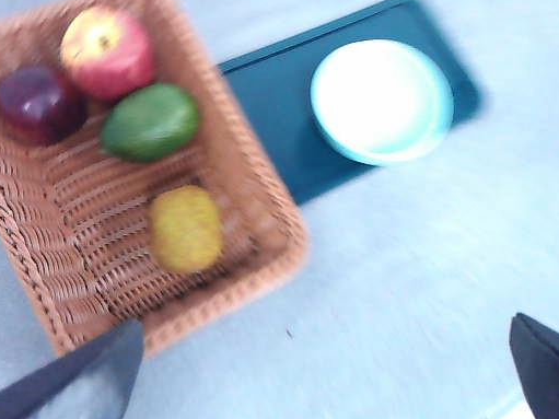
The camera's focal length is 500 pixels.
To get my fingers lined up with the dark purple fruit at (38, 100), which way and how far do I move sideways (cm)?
22.4 cm to the left
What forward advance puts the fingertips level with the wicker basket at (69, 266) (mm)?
246 mm
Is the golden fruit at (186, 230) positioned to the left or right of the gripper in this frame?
left
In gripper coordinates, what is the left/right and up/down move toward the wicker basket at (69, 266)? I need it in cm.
20.4 cm to the left, 10.7 cm down
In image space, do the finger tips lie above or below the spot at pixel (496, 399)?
above
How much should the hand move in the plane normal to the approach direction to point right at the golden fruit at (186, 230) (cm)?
11.1 cm to the left, 7.8 cm down
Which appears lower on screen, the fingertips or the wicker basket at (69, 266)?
the fingertips
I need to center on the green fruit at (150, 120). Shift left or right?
left
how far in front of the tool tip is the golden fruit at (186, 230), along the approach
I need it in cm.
25.0 cm
